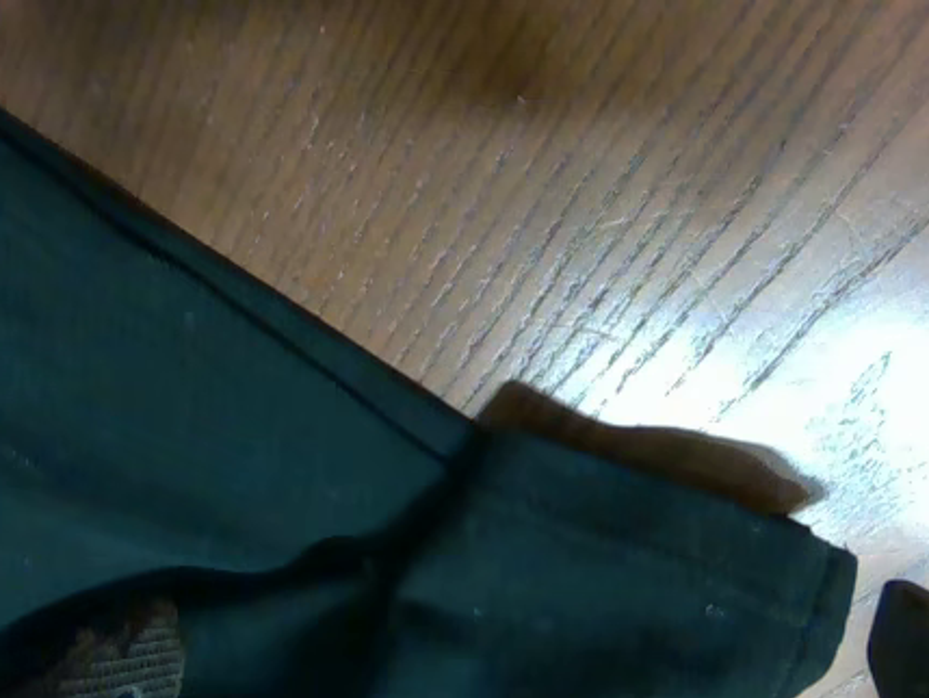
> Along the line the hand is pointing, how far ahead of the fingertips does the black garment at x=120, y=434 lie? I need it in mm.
75 mm
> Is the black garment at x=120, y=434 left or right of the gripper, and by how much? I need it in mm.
Left by 96 mm
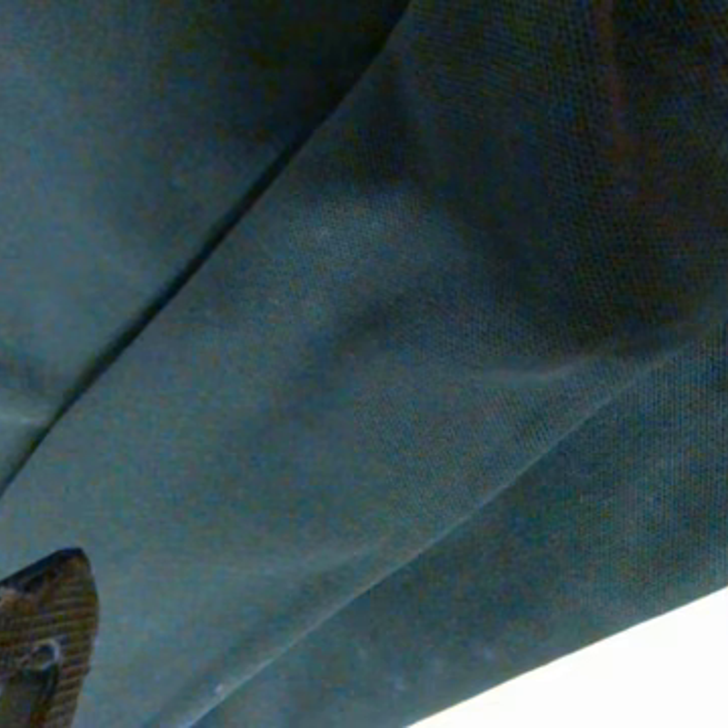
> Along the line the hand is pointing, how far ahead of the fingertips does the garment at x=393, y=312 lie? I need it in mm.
60 mm
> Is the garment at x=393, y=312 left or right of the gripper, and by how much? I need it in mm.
Left by 4 mm
